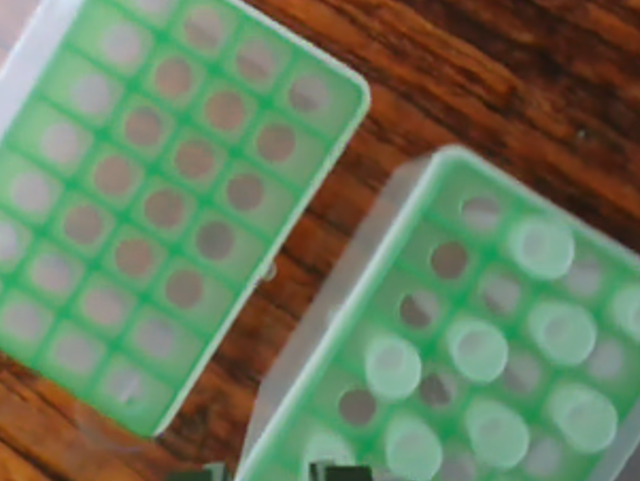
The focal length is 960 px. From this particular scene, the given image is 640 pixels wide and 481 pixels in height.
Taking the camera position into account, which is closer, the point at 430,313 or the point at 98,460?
the point at 430,313

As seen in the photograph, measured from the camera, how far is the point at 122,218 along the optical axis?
27.7 cm

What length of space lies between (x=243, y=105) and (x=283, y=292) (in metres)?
0.16

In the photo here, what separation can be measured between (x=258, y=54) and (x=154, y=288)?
0.244ft

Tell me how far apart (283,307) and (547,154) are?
131mm

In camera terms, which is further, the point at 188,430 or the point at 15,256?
the point at 188,430

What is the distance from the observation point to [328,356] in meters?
0.28

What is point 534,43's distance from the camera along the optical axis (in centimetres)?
41.2

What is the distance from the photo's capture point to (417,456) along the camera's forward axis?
274mm

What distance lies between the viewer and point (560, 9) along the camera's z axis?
0.41 m

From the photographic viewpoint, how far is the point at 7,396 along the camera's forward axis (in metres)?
0.42

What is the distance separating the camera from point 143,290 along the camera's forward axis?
279 millimetres

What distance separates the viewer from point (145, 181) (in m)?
0.28

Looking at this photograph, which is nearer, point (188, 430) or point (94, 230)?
point (94, 230)

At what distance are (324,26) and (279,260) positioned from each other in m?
0.10

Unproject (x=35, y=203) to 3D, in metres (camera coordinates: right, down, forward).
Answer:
(-0.083, -0.011, 0.276)

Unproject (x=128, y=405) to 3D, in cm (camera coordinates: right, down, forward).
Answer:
(-5.6, 4.9, 28.2)

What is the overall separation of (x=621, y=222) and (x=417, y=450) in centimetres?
19.0

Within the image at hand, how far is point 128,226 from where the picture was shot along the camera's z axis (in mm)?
278

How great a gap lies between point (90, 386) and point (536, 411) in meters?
0.13

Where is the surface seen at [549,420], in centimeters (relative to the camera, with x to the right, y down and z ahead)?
(6.6, 5.1, 28.0)
